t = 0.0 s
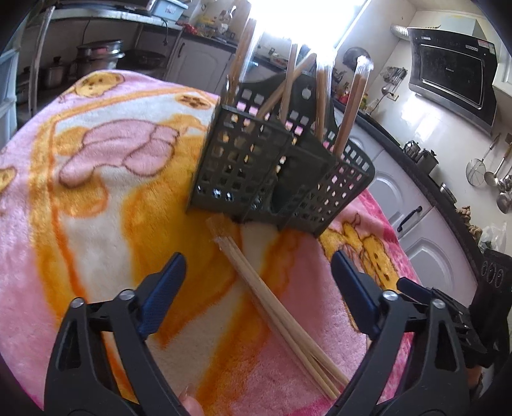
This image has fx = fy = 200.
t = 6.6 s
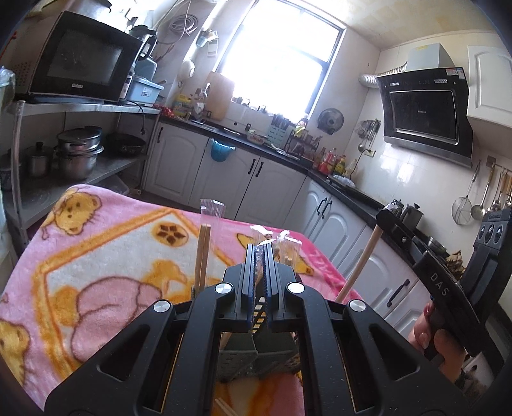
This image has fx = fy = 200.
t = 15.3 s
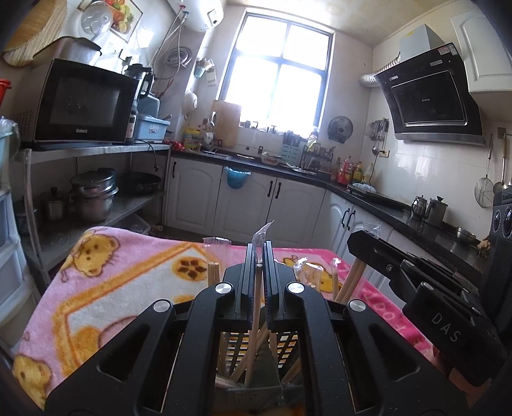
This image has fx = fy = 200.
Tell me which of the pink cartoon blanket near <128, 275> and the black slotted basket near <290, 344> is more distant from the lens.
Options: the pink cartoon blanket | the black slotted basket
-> the pink cartoon blanket
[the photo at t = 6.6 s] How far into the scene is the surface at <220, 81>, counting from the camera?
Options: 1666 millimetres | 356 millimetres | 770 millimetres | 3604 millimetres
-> 1666 millimetres
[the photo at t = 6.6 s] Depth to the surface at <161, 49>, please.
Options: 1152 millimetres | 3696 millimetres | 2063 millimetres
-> 1152 millimetres
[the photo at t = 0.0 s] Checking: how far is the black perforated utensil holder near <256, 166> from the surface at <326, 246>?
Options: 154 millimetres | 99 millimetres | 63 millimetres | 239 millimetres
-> 154 millimetres
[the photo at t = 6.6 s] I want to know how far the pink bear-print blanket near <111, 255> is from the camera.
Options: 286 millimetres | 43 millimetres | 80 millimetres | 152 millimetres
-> 286 millimetres
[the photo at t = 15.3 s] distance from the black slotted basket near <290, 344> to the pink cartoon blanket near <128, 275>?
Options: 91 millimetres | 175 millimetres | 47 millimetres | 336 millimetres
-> 336 millimetres
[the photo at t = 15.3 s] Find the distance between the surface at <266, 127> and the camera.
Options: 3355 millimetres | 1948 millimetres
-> 1948 millimetres
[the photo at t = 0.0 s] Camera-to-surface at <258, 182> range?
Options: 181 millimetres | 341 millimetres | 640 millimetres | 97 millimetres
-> 181 millimetres
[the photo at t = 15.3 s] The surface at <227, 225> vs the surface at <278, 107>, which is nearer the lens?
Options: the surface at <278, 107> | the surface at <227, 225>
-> the surface at <227, 225>
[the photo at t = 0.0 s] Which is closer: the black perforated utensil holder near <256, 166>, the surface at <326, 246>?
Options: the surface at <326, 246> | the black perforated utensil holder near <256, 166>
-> the black perforated utensil holder near <256, 166>
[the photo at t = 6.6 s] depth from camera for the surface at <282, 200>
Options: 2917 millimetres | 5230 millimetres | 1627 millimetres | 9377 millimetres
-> 1627 millimetres
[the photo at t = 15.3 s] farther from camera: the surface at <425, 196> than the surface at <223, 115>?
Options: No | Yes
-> No
